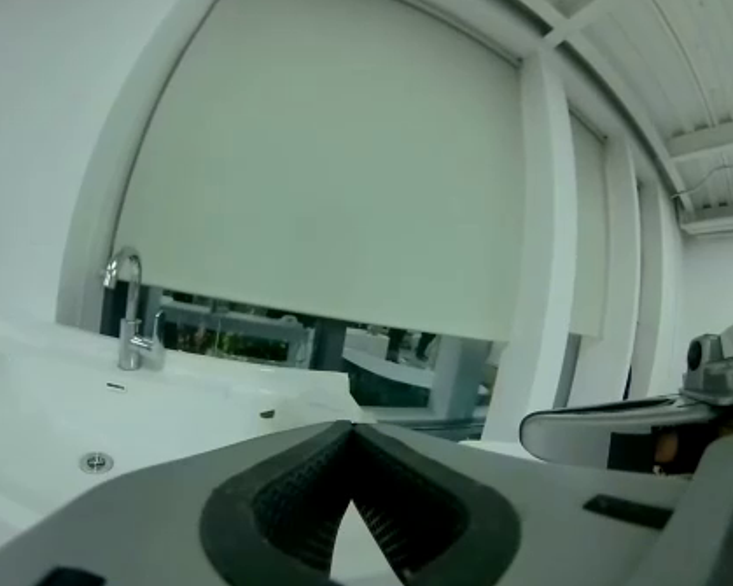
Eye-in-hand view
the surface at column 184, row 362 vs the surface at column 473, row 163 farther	the surface at column 473, row 163
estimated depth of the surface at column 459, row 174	0.991 metres
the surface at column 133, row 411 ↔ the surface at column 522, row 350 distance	1.301 metres
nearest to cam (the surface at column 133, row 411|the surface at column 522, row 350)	the surface at column 133, row 411
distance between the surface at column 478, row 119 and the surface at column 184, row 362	1.424 metres
